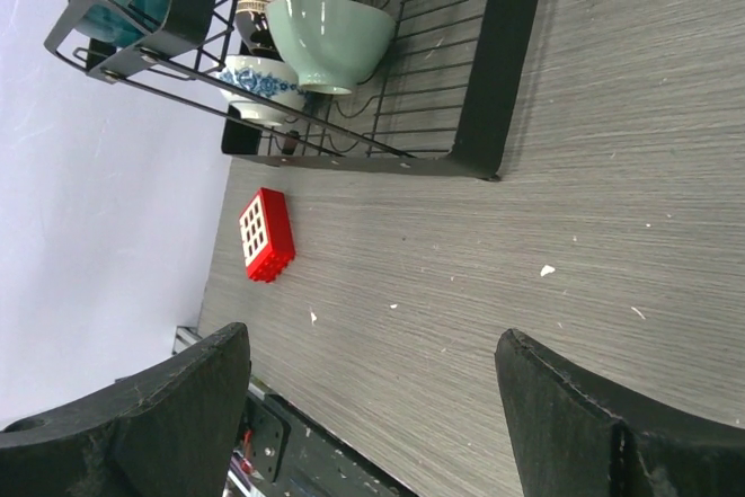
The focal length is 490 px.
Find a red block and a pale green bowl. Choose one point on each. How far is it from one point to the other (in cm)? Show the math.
Red block: pixel (263, 220), depth ~ 57.9 cm
Pale green bowl: pixel (333, 34), depth ~ 40.9 cm
Offset across the image ~ 17.0 cm
Depth offset = 57.9 - 40.9 = 17.0 cm
Straight-line distance = sqrt(offset across the image**2 + depth offset**2) = sqrt(17.0**2 + 17.0**2) = 24.0 cm
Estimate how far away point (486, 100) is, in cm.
32.0
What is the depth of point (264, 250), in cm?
56.6
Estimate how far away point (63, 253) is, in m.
0.715
